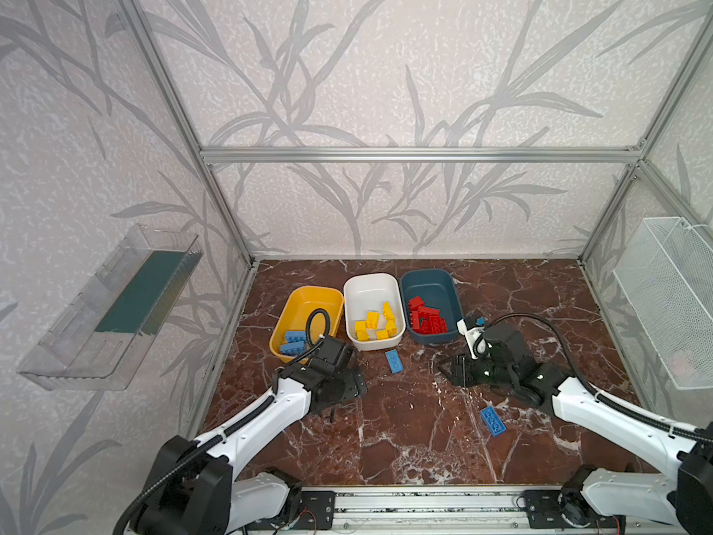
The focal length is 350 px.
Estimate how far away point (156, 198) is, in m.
0.82
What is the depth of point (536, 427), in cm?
86.7
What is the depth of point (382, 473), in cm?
80.3
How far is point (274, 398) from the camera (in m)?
0.54
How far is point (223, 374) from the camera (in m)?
0.95
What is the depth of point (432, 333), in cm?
99.2
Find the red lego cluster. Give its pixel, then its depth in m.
(425, 320), 1.038 m
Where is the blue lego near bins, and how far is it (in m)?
(395, 364), 0.970 m
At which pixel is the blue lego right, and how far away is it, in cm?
(489, 414), 86.7 cm
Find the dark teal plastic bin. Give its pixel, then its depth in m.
(439, 288), 1.136 m
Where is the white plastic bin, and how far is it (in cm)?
(364, 293), 111.5 cm
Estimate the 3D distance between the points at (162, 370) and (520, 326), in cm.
95.4
